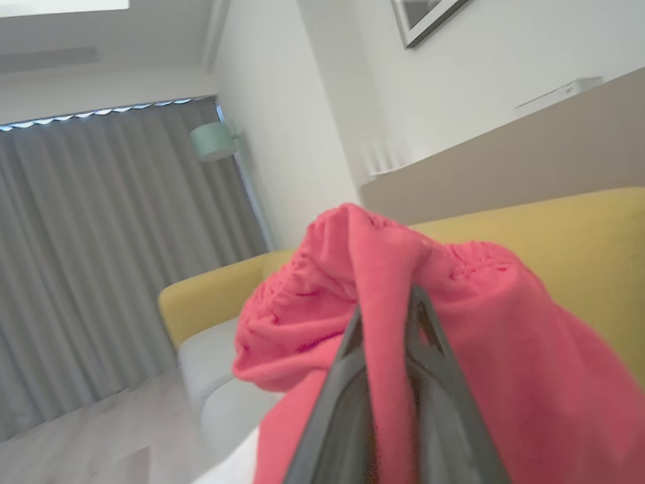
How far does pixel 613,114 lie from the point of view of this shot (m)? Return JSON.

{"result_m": 0.72}

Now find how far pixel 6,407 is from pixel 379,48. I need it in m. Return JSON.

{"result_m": 3.30}

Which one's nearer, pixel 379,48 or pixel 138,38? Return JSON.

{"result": "pixel 379,48"}

